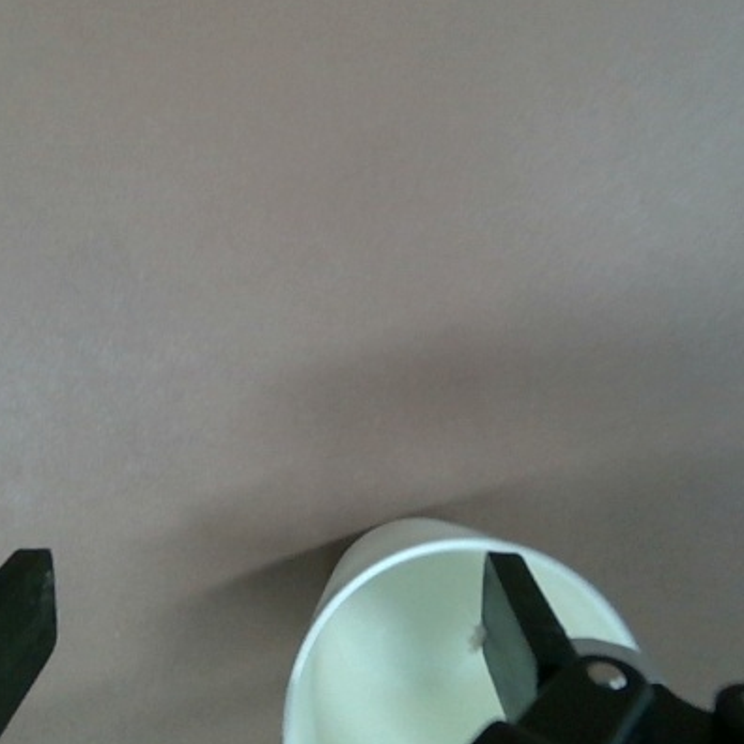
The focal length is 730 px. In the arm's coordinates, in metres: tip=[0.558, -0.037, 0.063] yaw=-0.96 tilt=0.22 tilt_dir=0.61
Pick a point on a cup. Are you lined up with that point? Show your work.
Cup: at (389, 682)
Going straight down, the gripper lands at: (282, 539)
Gap right in the image ≈ 0.034 m
Gap up in the image ≈ -0.044 m
Image right, in the arm's axes = (cos(yaw), sin(yaw)) = (cos(-0.96), sin(-0.96)) = (0.574, -0.819)
Image up, in the arm's axes = (-sin(yaw), cos(yaw)) = (0.819, 0.574)
Move = gap right · image right + gap up · image up = 0.034 · (0.574, -0.819) + (-0.044) · (0.819, 0.574) = (-0.017, -0.053) m
Goal = tip + move = (0.558, -0.037) + (-0.017, -0.053) = (0.541, -0.090) m
Distance to move = √((-0.017)² + (-0.053)²) = 0.056 m
Lined up (within 0.02 m)? 0.056 ≥ 0.02, so no
